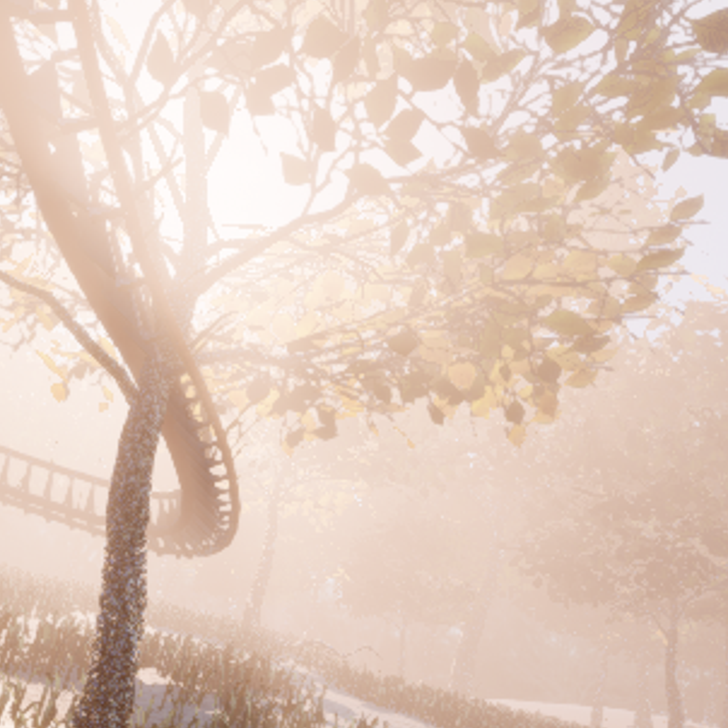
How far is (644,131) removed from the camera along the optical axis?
11.8m

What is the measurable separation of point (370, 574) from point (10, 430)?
37.4 metres

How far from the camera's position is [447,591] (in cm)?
5341

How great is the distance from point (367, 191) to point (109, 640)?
7014 millimetres

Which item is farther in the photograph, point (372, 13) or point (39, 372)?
point (39, 372)

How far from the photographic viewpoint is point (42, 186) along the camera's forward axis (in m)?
9.26

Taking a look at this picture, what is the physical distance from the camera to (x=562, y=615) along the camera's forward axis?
7332 centimetres

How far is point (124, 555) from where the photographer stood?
995 centimetres

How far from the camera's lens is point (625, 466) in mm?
48514

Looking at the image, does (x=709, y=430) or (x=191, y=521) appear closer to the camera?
(x=191, y=521)

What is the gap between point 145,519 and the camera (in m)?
10.4

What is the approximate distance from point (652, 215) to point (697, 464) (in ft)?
68.2

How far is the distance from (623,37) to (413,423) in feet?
122

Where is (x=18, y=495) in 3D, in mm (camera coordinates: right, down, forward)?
(-12689, 4790, 26669)

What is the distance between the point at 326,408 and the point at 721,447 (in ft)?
116

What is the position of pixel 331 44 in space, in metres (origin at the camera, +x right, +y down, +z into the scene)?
(-0.39, -3.02, 8.40)

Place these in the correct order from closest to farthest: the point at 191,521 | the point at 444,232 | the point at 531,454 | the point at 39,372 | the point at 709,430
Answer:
the point at 444,232 → the point at 191,521 → the point at 709,430 → the point at 531,454 → the point at 39,372

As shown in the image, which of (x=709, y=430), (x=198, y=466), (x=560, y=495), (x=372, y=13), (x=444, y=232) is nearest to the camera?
(x=372, y=13)

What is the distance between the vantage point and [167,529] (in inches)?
921

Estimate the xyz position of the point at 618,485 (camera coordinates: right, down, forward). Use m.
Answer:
(16.00, 8.16, 50.77)

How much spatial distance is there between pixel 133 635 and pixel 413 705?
26107 mm

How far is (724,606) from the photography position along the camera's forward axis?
50907 mm
